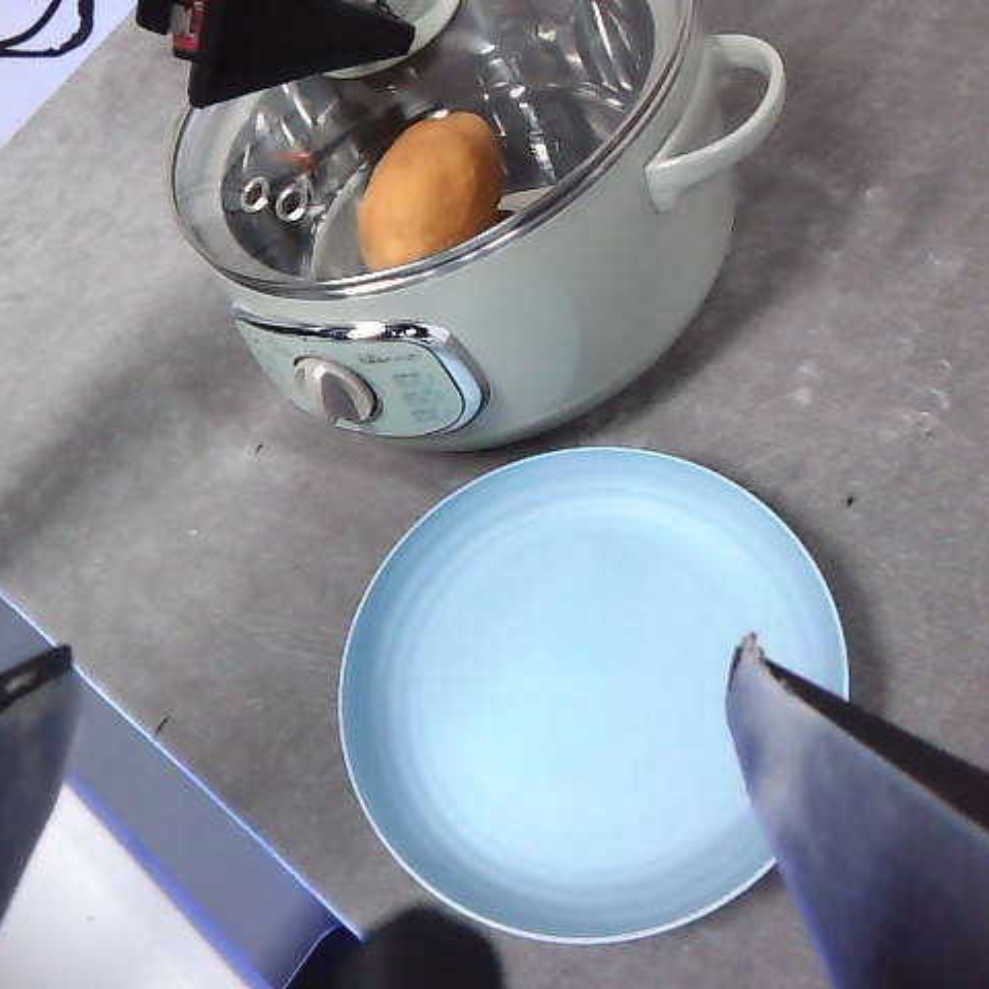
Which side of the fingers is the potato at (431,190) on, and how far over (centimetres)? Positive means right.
1
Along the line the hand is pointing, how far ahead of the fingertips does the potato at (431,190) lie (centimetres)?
33
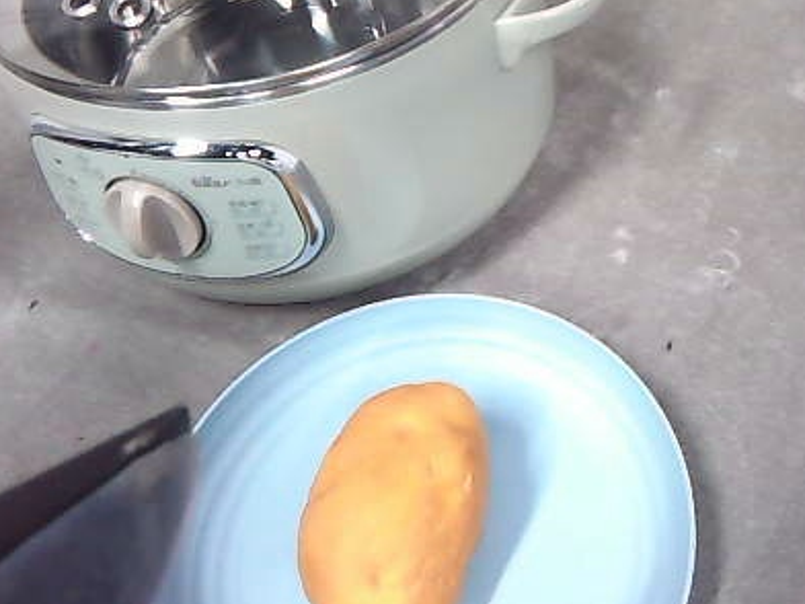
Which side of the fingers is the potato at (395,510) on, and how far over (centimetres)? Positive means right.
-4
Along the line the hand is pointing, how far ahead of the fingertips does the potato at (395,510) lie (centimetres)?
14
